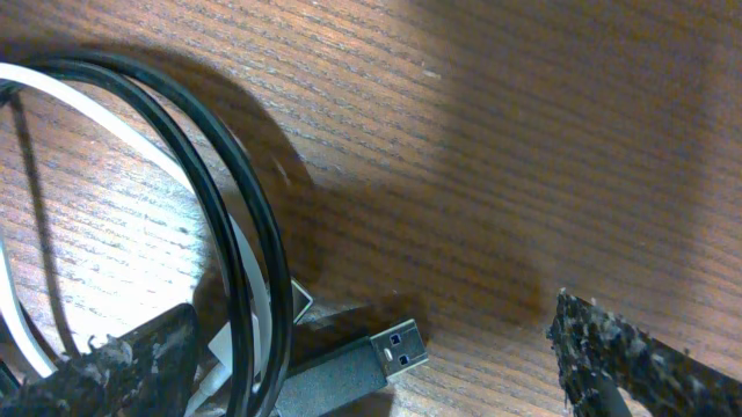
Q: Report fingertip-to-USB plug at <388, 345> range. Give it in centimeters. Number only.
A: 0.6
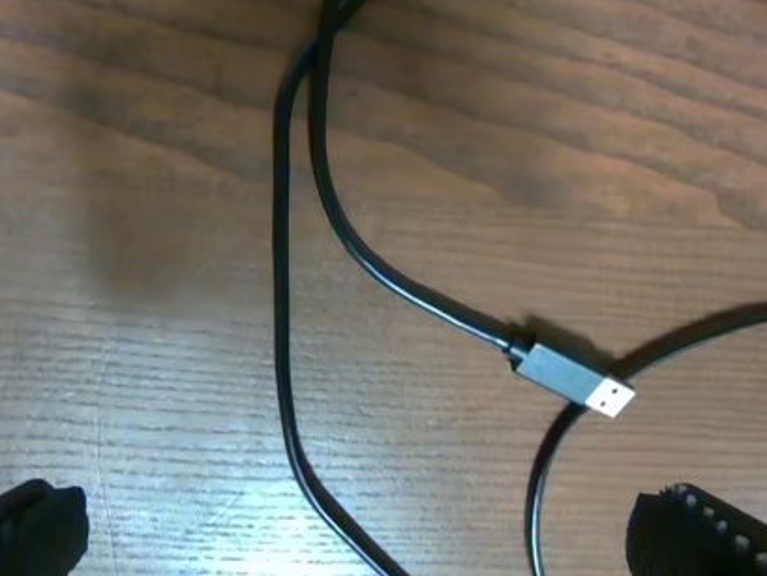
Q: Report fingertip-to-metal-tipped plug at <582, 381> range. Give it in centimeters. Number only.
A: 12.5
